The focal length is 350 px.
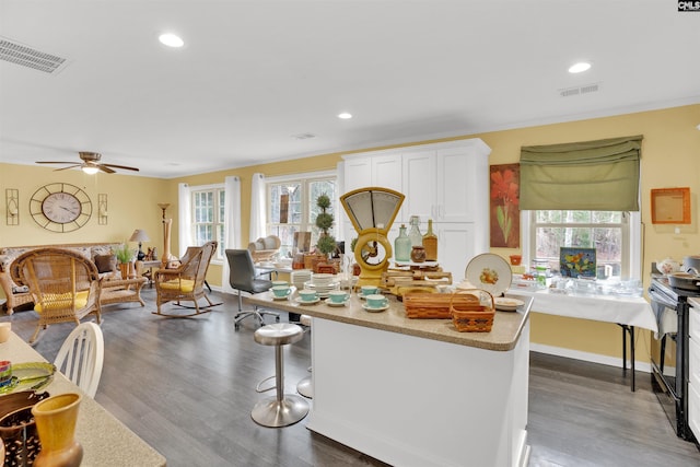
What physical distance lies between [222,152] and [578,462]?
5486 millimetres

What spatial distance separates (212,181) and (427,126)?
4946mm

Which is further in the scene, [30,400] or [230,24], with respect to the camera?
[230,24]

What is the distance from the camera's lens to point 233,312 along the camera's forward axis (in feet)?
17.8

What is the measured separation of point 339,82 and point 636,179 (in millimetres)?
2896

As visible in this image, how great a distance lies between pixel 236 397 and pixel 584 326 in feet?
11.1

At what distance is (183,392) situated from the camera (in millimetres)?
2875

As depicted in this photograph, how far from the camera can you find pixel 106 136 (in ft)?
14.5

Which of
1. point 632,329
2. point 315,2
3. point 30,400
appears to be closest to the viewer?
point 30,400

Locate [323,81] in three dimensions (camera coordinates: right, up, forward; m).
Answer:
(-0.21, 1.21, 2.78)

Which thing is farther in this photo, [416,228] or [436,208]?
[436,208]

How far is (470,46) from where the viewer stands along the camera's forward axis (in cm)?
223

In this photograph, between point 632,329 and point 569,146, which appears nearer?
point 632,329

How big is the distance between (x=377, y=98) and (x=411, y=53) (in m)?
0.86

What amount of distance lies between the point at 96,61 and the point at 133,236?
565cm

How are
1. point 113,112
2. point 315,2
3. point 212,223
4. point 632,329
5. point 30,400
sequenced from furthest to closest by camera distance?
point 212,223 > point 113,112 > point 632,329 > point 315,2 > point 30,400

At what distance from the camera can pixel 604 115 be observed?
3.41 metres

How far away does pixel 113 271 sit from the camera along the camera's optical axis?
645 centimetres

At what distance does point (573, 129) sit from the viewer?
3561 millimetres

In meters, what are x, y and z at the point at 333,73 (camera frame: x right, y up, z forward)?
(-0.13, 1.21, 2.64)

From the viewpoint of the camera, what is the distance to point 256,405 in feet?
8.64

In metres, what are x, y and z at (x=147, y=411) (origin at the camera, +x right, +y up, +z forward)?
(-1.50, -1.32, 2.58)

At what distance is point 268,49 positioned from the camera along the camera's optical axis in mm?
2277
